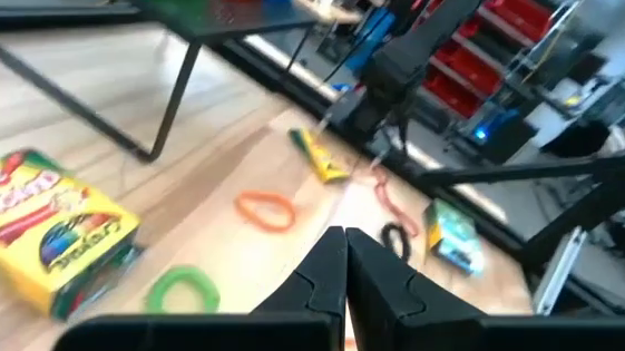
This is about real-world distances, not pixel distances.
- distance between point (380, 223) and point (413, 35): 29 cm
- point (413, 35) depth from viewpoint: 54 cm
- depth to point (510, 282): 54 cm
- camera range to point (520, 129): 358 cm
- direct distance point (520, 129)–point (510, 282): 356 cm
